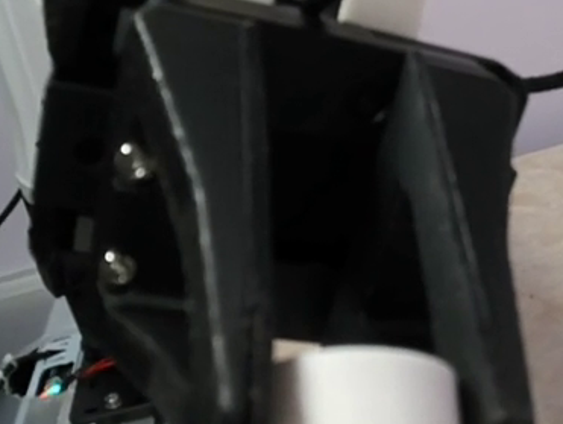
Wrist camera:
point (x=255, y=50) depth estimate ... 12.5 centimetres.
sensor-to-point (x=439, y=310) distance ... 11.5 centimetres.
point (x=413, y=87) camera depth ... 14.0 centimetres.
